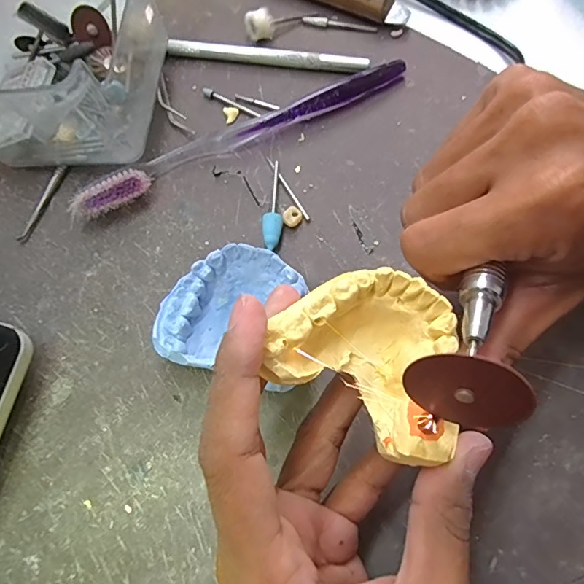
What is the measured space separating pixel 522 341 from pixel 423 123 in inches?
5.77

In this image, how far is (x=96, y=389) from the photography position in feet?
0.71

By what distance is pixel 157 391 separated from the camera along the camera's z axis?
217 mm

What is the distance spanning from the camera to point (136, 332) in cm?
22.4

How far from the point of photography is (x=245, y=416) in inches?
4.91

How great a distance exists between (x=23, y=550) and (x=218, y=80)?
0.829 ft

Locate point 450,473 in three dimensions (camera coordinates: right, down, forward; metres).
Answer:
(0.049, 0.056, 0.141)

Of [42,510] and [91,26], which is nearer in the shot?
[42,510]

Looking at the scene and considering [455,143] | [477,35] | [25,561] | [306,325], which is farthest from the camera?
[477,35]

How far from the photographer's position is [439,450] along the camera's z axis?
0.14 m

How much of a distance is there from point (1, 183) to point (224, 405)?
8.09 inches

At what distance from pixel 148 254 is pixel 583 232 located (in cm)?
18.9

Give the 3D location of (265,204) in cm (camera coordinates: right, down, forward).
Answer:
(-1.4, -4.6, 24.0)

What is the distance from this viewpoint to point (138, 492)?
204 mm

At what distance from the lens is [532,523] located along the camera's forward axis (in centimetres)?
19.6

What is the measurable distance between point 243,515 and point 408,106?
22.5 centimetres

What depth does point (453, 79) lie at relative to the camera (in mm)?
260

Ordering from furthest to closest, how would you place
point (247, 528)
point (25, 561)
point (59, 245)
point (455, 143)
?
point (59, 245) → point (25, 561) → point (455, 143) → point (247, 528)

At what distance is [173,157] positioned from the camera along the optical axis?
0.25 meters

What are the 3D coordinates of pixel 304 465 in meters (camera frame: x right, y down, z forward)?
(0.004, 0.062, 0.163)

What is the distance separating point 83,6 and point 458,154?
209 millimetres

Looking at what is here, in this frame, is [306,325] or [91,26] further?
[91,26]
